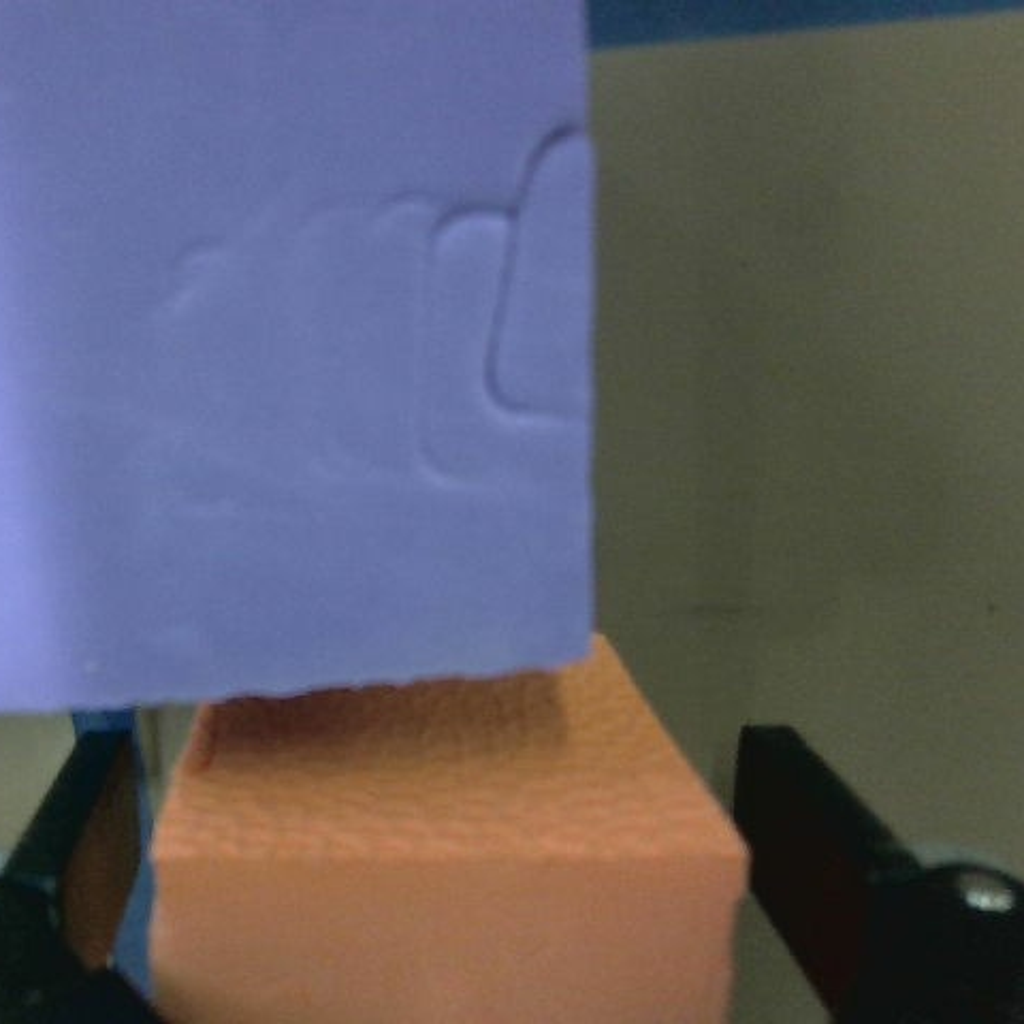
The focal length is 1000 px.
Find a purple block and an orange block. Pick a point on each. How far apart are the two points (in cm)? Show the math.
Purple block: pixel (240, 342), depth ~ 8.2 cm
Orange block: pixel (442, 852), depth ~ 9.7 cm
Offset in the image plane ~ 5.0 cm
Depth offset = 9.7 - 8.2 = 1.5 cm
Distance = sqrt(offset in the image plane**2 + depth offset**2) = sqrt(5.0**2 + 1.5**2) = 5.2 cm
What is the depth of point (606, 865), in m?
0.096
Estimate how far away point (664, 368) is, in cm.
14.3
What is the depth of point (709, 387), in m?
0.144
